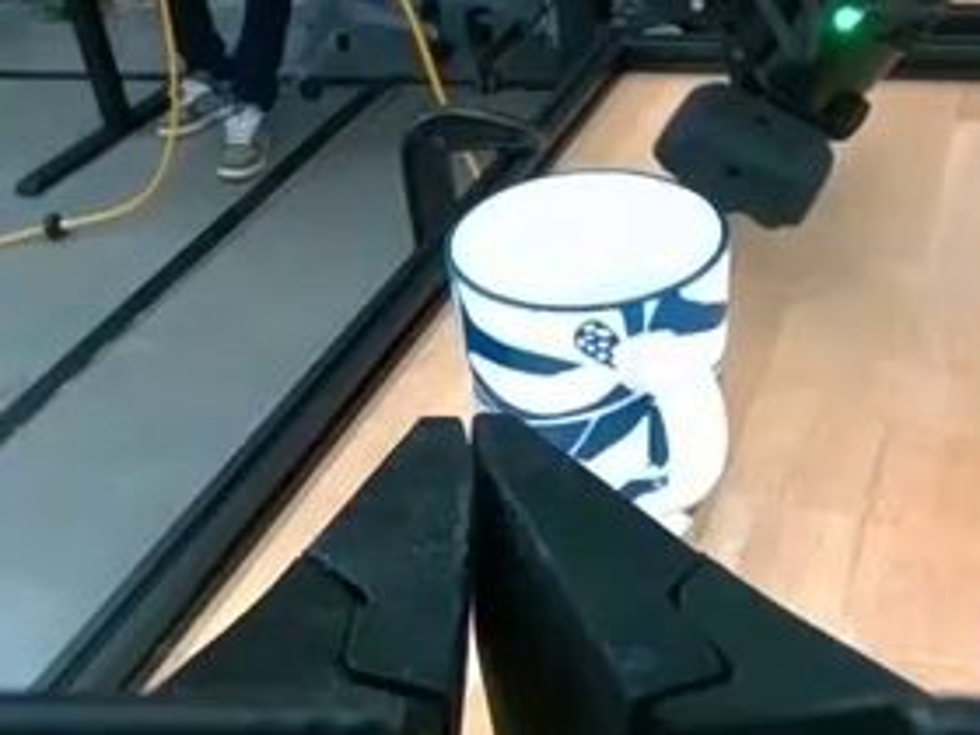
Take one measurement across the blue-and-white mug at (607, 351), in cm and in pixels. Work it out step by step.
Physical size ≈ 7.6 cm
Edge pixels: (467, 351), (726, 351)
Size in the image = 726 − 467 = 259 px
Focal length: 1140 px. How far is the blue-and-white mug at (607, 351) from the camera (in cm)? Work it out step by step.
Distance = focal length × physical size / size in the image = 1140 × 7.6 / 259 = 33.5 cm
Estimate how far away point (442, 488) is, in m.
0.09
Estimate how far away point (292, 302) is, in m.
2.29
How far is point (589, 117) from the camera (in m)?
0.68
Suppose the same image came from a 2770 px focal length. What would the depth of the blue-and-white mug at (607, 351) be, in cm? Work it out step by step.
Distance = focal length × physical size / size in the image = 2770 × 7.6 / 259 = 81.3 cm
